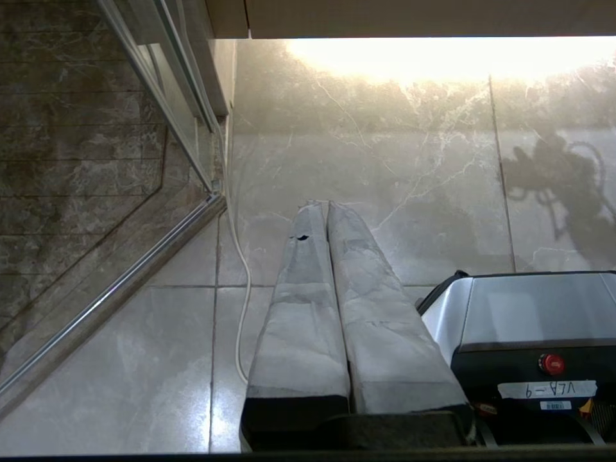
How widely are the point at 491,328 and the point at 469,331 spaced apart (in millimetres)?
30

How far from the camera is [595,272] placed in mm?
585

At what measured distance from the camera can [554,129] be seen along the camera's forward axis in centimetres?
91.7

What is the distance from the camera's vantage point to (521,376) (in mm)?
553

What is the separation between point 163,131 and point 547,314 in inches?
29.42

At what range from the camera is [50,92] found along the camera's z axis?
87.0 centimetres

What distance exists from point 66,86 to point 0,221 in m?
0.314

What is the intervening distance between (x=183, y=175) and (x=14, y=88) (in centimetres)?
43.4

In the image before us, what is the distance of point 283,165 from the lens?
0.876m

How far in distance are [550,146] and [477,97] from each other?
184 mm

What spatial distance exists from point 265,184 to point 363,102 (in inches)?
11.20

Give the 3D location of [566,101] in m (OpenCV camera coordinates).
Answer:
(0.560, -0.281, 0.937)

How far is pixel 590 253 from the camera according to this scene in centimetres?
84.8

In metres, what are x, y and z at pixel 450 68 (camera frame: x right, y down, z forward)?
(0.317, -0.362, 0.951)

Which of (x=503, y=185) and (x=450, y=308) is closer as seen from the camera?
(x=450, y=308)

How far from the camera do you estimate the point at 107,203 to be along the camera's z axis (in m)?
0.815

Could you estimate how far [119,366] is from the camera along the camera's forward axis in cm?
75.4

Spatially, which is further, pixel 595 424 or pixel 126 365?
pixel 126 365

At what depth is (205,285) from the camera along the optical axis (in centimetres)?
80.2

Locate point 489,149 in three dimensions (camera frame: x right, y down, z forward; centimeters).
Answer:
(38.2, -17.1, 90.1)

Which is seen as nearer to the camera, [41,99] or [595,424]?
[595,424]
